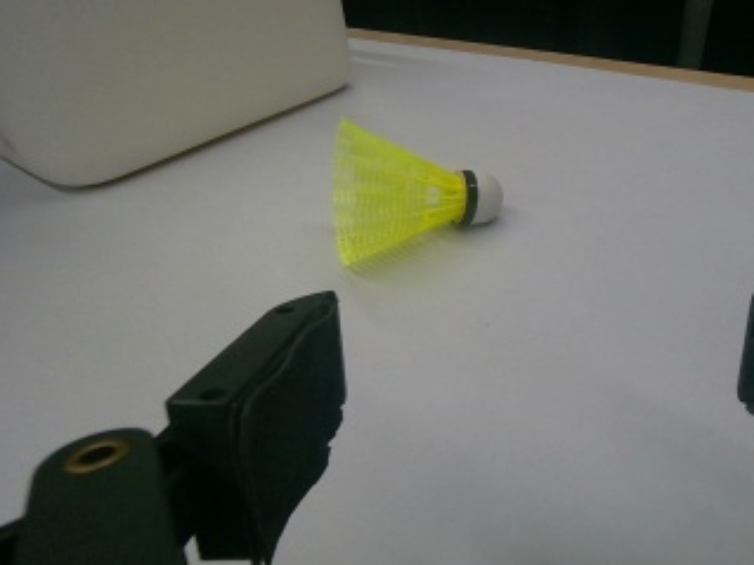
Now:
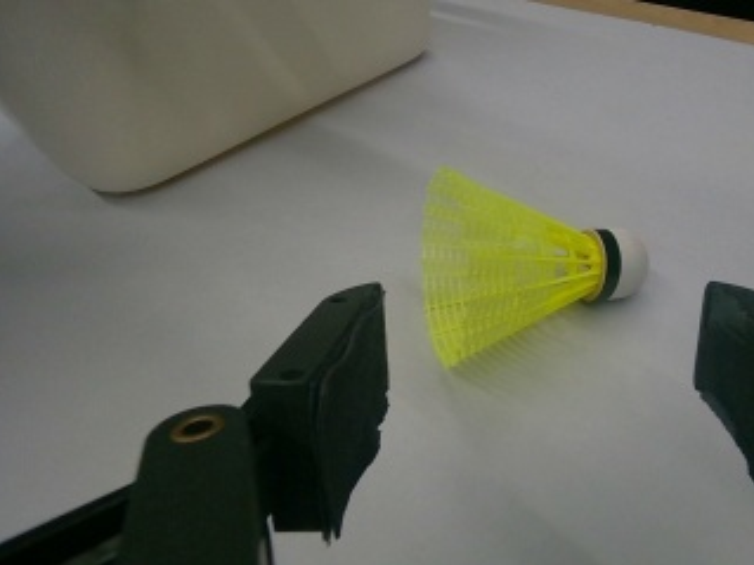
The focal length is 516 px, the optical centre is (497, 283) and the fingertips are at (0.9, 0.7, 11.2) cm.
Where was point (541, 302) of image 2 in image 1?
[418, 217]
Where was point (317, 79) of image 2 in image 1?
[256, 96]
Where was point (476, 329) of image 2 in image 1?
[368, 241]
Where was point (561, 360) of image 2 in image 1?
[437, 262]
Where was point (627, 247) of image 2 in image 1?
[484, 181]
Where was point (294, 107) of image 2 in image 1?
[237, 120]
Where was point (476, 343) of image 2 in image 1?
[369, 250]
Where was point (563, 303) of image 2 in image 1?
[435, 222]
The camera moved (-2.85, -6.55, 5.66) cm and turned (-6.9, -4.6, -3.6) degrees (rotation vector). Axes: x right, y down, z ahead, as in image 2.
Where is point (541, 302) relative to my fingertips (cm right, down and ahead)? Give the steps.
In image 1: (418, 217)
Lens distortion: small
Corrected for the turn = (418, 217) rotated by (6.9, 4.6, 3.6) degrees = (465, 150)
Parallax in y = 150 − 302 = -152 px
Pixels from centre = 150 − 283 = -133 px
Depth = (focal length × move down − pixels from centre × move ahead) / parallax = (516 × (-6.55) − (-133) × 5.66) / (-152) = (-3379.8 − (-752.78)) / (-152) = -2627.02 / (-152) = 17.3 cm
Right of the camera = (x − centre x) × depth / focal length = (541 − 497) × 17.3 / 516 = 1.5 cm
Down from the camera = (y − centre y) × depth / focal length = (302 − 283) × 17.3 / 516 = 0.6 cm
Offset = (right, down, depth) − fingertips = (1.5, 0.6, 17.3) − (0.9, 0.7, 11.2) = (0.6, -0.1, 6.1) cm
If I closed now, would that point be between the fingertips? no
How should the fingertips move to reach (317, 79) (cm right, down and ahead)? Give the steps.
In image 1: (256, 96)
Lens distortion: small
Corrected for the turn = (256, 96) rotated by (6.9, 4.6, 3.6) degrees = (308, 16)
Parallax in y = 16 − 79 = -63 px
Pixels from centre = 16 − 283 = -267 px
Depth = (focal length × move down − pixels from centre × move ahead) / parallax = (516 × (-6.55) − (-267) × 5.66) / (-63) = (-3379.8 − (-1511.22)) / (-63) = -1868.58 / (-63) = 29.7 cm
Right of the camera = (x − centre x) × depth / focal length = (317 − 497) × 29.7 / 516 = -10.4 cm
Down from the camera = (y − centre y) × depth / focal length = (79 − 283) × 29.7 / 516 = -11.7 cm
Offset = (right, down, depth) − fingertips = (-10.4, -11.7, 29.7) − (0.9, 0.7, 11.2) = (-11.3, -12.4, 18.5) cm
If I closed now, would that point be between the fingertips? no
